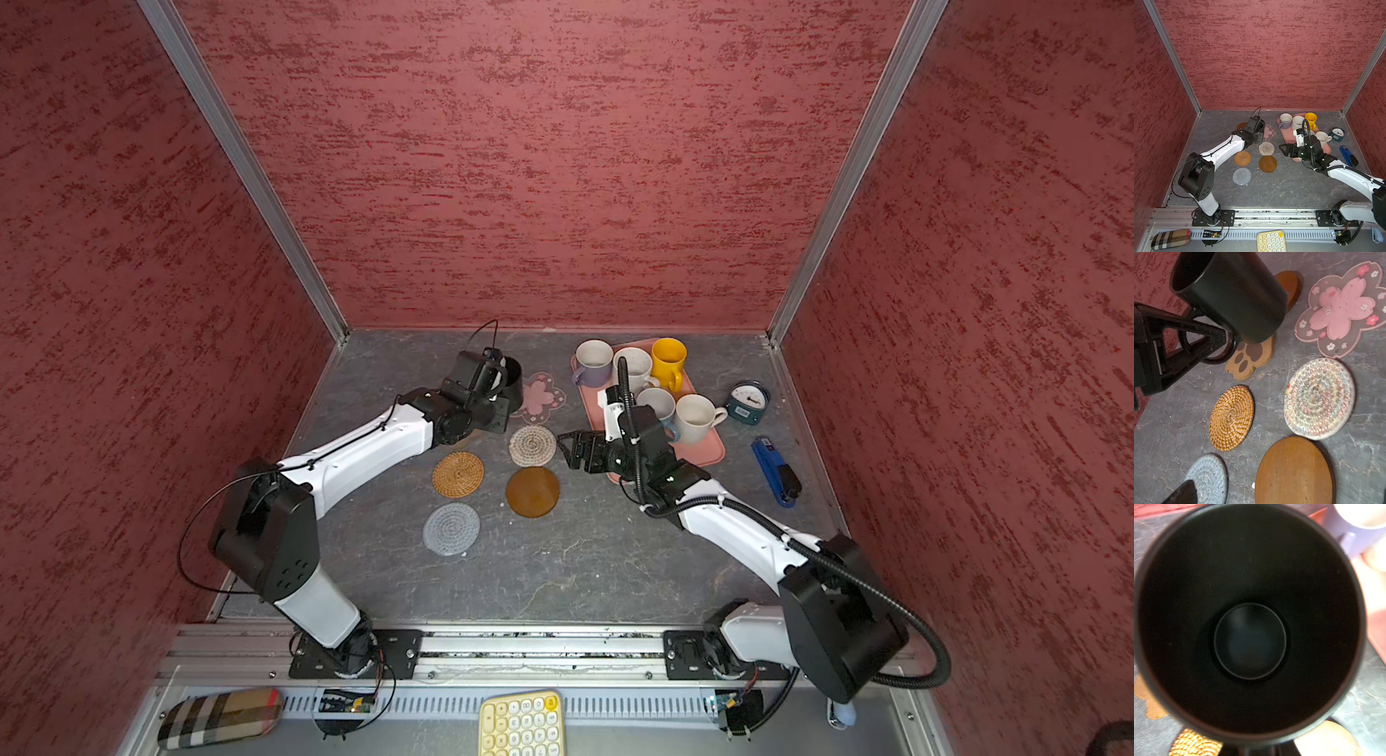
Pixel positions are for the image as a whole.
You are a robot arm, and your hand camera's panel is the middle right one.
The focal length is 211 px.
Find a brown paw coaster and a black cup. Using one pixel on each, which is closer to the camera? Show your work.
Brown paw coaster: at (1247, 360), depth ≈ 39.7 cm
Black cup: at (1231, 286), depth ≈ 18.4 cm
Compare the depths: 18.4 < 39.7
Closer: black cup
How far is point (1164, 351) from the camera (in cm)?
18.0
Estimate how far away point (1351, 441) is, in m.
0.24
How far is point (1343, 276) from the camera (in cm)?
34.1
